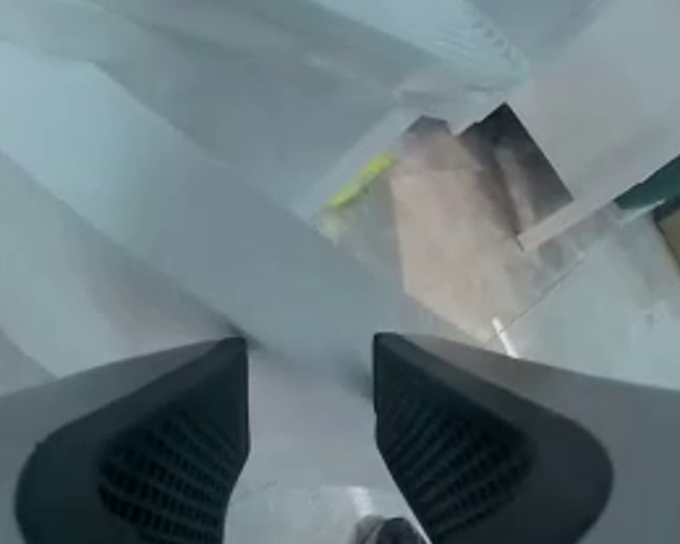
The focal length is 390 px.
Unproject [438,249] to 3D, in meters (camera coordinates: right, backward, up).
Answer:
(0.196, -0.794, 0.040)

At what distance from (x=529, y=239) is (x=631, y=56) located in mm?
507

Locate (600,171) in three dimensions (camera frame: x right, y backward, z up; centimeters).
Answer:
(63.5, -85.3, 20.7)

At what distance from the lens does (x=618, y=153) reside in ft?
2.661

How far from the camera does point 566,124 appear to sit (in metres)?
0.883

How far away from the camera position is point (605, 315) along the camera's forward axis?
1112mm

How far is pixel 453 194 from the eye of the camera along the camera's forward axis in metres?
0.889

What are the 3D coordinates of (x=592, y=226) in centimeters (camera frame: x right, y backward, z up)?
(89.4, -129.5, 11.6)

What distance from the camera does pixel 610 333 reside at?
3.587 ft

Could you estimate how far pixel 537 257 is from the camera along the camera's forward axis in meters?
1.009

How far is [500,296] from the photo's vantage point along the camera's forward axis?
2.831 feet

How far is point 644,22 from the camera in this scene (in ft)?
2.120

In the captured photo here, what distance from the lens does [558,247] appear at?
1089mm
